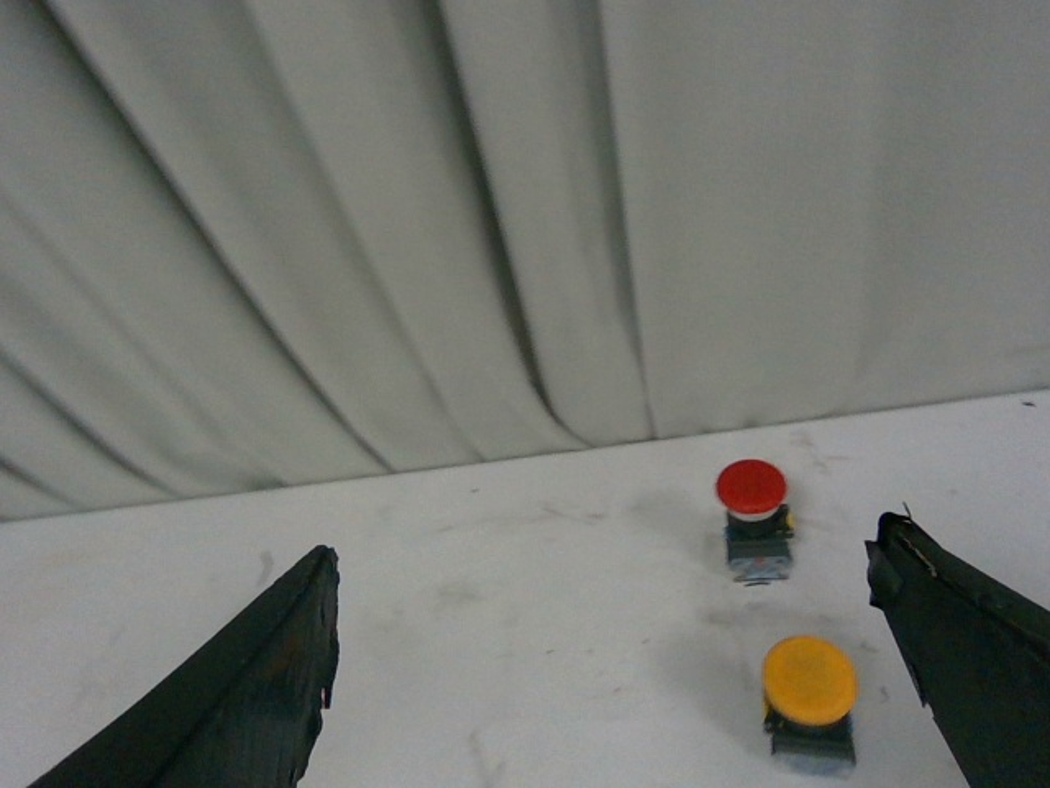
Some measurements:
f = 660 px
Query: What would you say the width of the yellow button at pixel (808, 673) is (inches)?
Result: 1.5 inches, roughly.
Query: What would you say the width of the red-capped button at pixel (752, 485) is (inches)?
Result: 1.5 inches, roughly.
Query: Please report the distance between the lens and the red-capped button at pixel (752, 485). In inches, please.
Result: Looks like 14.1 inches.
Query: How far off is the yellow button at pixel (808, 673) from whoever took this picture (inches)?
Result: Its depth is about 11.0 inches.
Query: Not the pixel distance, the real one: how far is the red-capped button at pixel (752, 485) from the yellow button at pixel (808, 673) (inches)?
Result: Approximately 4.2 inches.
